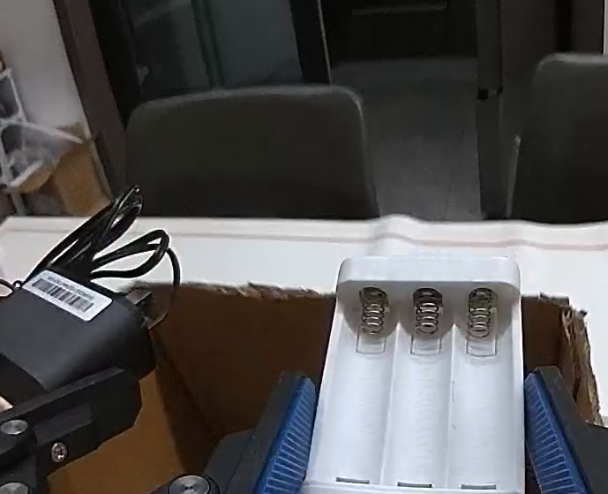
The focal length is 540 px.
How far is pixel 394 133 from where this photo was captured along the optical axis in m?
2.393

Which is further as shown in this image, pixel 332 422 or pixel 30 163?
pixel 30 163

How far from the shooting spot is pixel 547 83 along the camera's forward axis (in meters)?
0.608

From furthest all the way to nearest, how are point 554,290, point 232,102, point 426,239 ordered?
point 232,102, point 426,239, point 554,290

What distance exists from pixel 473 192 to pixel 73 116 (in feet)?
4.699

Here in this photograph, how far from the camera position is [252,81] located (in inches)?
61.60

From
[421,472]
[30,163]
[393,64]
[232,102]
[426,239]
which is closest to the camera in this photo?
[421,472]

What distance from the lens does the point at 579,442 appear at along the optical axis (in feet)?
0.265

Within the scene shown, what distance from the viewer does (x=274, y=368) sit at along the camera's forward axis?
27.9 centimetres

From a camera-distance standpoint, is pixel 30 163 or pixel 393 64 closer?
pixel 30 163

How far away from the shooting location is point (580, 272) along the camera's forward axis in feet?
1.417

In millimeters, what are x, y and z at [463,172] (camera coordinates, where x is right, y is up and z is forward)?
(600, 283, 1987)

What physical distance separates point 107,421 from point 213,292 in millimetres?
123

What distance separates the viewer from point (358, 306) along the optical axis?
0.441ft

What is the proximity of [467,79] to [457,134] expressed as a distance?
0.730m

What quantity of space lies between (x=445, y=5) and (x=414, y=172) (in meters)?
1.365

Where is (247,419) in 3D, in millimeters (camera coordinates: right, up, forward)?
(-37, -103, 317)

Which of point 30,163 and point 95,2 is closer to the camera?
point 95,2

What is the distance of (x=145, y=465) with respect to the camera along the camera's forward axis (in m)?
0.288

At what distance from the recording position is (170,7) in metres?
1.497

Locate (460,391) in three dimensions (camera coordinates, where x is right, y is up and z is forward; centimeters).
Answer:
(3.4, -3.2, 11.4)

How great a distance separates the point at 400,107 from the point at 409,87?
305 millimetres

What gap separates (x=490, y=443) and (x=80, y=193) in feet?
6.059
